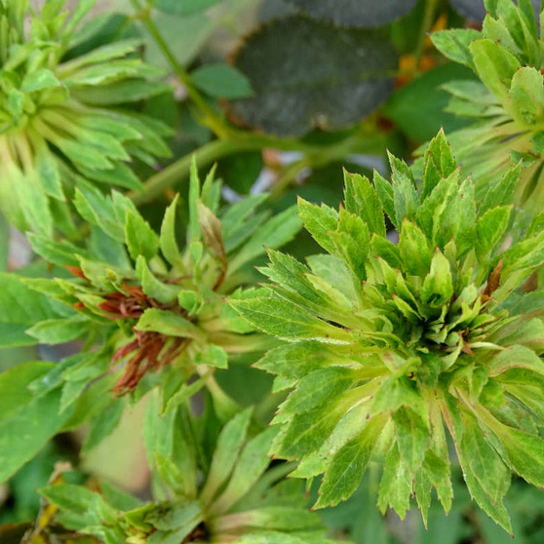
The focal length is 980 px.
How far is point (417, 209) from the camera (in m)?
0.115
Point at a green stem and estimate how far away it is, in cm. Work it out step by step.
Position in the image: (250, 145)
Edge pixels: (129, 194), (384, 136)
Size in the image = √((384 − 129)² + (194 − 136)²) = 262 px
Actual size ≈ 4.8 cm
Distance = focal length × actual size / size in the image = 980 × 4.8 / 262 = 18.0 cm
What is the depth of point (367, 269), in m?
0.115
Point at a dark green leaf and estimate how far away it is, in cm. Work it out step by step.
Position in the image: (312, 76)
Edge pixels: (232, 105), (396, 64)
Size in the image = √((396 − 232)² + (105 − 64)²) = 169 px
Actual size ≈ 3.0 cm
Distance = focal length × actual size / size in the image = 980 × 3.0 / 169 = 17.4 cm
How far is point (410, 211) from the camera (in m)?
0.116
